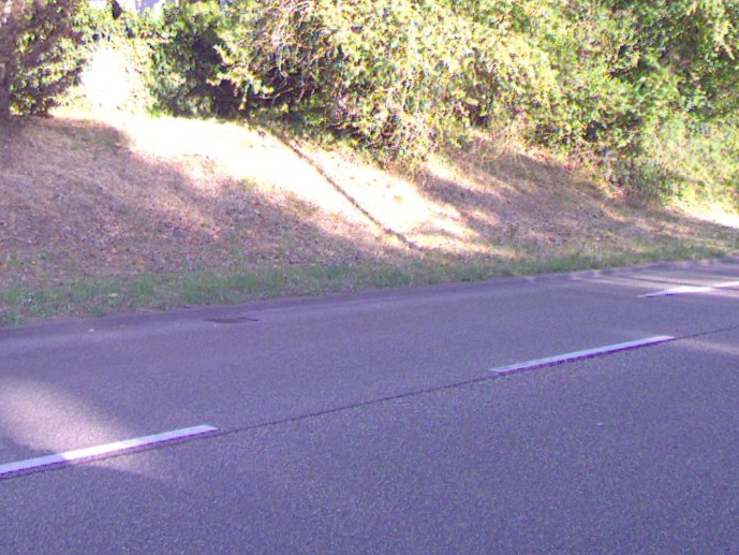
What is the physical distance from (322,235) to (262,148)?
3.79m

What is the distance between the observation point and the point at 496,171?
963 inches

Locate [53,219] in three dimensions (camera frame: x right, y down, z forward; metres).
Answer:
(-4.26, -0.72, 13.93)

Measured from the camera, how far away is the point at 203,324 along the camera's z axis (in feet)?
34.0

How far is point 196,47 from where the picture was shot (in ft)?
84.1

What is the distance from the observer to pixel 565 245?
775 inches

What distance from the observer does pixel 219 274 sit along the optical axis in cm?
1290

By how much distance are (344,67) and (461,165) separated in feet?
10.8

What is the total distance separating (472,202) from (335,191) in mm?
3243

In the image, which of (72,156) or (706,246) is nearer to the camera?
(72,156)

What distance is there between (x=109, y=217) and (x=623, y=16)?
1721cm

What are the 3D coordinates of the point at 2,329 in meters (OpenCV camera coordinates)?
(-3.34, 0.47, 9.42)

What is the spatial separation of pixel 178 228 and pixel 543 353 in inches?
282

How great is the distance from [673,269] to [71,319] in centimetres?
1118

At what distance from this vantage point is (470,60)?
23.8 m

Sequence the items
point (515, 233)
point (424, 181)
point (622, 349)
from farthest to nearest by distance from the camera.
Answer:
point (424, 181)
point (515, 233)
point (622, 349)

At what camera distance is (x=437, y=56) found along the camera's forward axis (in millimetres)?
22137

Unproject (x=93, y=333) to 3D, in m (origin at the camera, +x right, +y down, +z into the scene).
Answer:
(-2.52, 0.52, 9.61)

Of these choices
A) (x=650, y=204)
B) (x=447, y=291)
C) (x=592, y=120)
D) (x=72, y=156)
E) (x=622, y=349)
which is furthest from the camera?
(x=592, y=120)

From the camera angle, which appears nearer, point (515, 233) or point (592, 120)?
point (515, 233)

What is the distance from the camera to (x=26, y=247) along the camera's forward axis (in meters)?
12.8

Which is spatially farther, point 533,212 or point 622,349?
point 533,212

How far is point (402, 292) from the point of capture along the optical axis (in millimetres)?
13909
